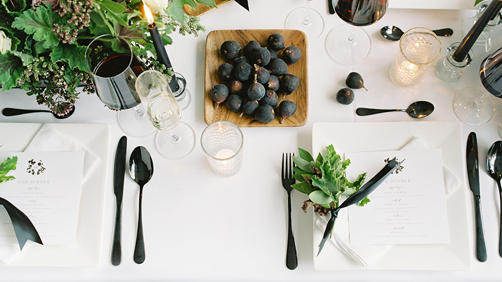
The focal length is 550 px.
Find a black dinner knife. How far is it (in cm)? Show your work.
Location: (476, 194)
Endpoints: (470, 133), (482, 262)
Apparent size = √((482 − 470)² + (262 − 133)²) = 130 px
Physical size ≈ 22.5 cm
Distance = focal length × physical size / apparent size = 550 × 22.5 / 130 = 95.2 cm
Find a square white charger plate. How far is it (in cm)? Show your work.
Location: (393, 142)
Endpoints: (368, 122), (435, 269)
Apparent size = √((435 − 368)² + (269 − 122)²) = 162 px
Physical size ≈ 28.2 cm
Distance = focal length × physical size / apparent size = 550 × 28.2 / 162 = 95.7 cm
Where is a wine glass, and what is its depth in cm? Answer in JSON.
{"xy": [359, 3], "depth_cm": 88.6}
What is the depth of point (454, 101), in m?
1.007
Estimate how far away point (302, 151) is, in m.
0.945
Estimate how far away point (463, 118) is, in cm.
99.6
